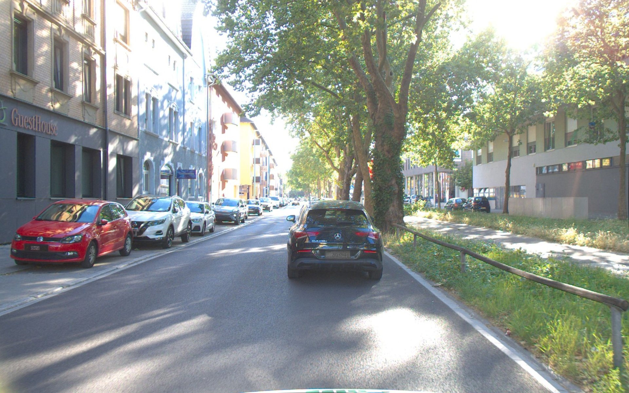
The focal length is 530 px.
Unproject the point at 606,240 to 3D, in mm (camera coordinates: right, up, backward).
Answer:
(7471, -1172, -13759)

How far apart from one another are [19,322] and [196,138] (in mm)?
35894

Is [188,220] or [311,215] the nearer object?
[311,215]

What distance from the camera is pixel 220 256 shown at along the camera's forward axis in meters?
14.1

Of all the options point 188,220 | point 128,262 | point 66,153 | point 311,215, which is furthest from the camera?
point 66,153

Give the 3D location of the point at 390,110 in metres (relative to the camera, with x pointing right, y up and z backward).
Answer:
(2.58, 2.87, -19.23)

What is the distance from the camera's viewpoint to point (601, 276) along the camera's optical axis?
29.1ft

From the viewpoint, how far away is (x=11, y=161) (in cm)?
1591

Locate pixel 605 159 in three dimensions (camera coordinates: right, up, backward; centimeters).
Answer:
(2055, 231, -3805)

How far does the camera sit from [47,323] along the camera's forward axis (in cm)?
682

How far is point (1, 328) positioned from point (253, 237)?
15095 millimetres

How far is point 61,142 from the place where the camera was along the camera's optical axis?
1926 centimetres

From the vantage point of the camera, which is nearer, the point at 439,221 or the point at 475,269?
the point at 475,269

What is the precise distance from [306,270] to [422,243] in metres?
7.01

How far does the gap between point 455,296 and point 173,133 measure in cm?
2959

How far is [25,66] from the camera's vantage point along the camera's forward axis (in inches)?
687

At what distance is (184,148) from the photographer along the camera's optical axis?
124ft

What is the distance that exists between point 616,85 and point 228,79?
65.4ft

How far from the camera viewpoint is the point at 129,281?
33.1 feet

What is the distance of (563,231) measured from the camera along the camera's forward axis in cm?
1571

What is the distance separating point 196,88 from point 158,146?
12.0m

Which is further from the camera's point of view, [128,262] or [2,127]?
[2,127]

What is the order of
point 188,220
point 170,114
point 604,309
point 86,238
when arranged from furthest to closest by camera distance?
1. point 170,114
2. point 188,220
3. point 86,238
4. point 604,309
